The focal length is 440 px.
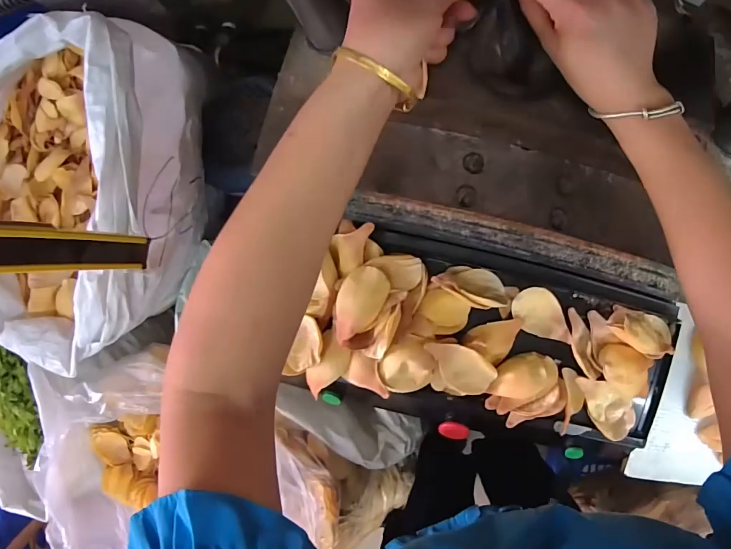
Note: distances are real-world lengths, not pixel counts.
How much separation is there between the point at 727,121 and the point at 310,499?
2.279 ft

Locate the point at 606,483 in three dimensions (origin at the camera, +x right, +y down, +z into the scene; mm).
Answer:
(536, 457, 800)

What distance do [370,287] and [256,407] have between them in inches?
9.76

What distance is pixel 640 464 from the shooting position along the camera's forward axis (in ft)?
1.580

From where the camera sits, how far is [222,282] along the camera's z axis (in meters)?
0.242

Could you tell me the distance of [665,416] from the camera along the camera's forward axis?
1.602 feet

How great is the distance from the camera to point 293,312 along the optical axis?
0.269 metres

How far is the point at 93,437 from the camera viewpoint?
71.5cm

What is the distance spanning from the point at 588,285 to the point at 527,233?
12.1cm

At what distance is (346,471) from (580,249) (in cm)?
54.8

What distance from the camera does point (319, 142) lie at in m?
0.244

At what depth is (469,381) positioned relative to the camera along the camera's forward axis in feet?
1.582

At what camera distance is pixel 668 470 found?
1.564 feet

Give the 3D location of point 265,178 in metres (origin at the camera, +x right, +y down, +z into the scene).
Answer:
(-0.058, -0.056, 0.247)

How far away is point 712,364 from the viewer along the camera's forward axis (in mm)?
240

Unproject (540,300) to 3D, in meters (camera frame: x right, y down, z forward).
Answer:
(0.202, 0.027, 0.486)

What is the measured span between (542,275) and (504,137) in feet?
0.580
